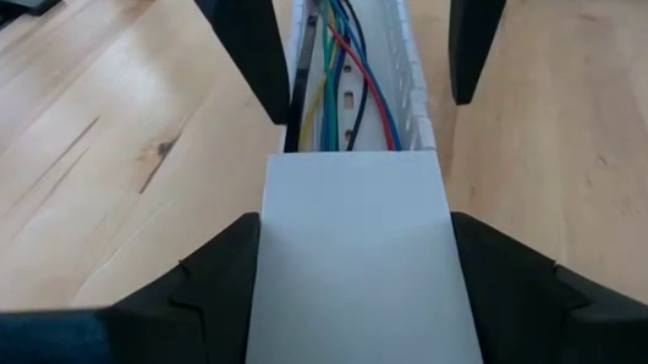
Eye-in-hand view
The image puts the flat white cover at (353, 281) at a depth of 9.0 cm.
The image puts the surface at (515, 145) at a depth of 17.3 cm.
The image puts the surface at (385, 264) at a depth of 9.2 cm.
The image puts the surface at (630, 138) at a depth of 16.9 cm.
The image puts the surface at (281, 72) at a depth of 12.3 cm.
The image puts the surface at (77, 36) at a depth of 26.7 cm.
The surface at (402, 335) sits 8.3 cm from the camera.
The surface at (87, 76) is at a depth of 23.6 cm.
